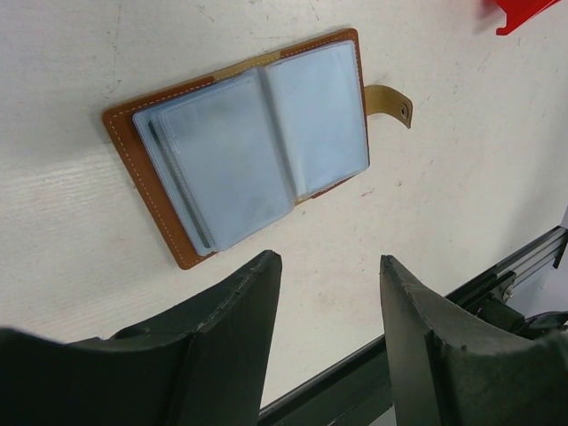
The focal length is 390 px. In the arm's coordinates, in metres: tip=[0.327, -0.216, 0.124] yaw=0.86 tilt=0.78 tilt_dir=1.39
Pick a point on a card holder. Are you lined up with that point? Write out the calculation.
Card holder: at (240, 141)
Spot straight below the gripper: (215, 177)
Error right in the picture ≈ 0.018 m
Error up in the picture ≈ 0.018 m
Picture right, in the arm's axes = (cos(yaw), sin(yaw)) = (cos(0.86), sin(0.86)) = (0.652, 0.758)
Picture up, in the arm's axes = (-sin(yaw), cos(yaw)) = (-0.758, 0.652)
Move = error right × picture right + error up × picture up = 0.018 × (0.652, 0.758) + 0.018 × (-0.758, 0.652) = (-0.002, 0.025) m
Target = tip + move = (0.327, -0.216) + (-0.002, 0.025) = (0.325, -0.191) m
Distance to move = √((-0.002)² + 0.025²) = 0.025 m
Lined up (within 0.02 m)? 0.025 ≥ 0.02, so no
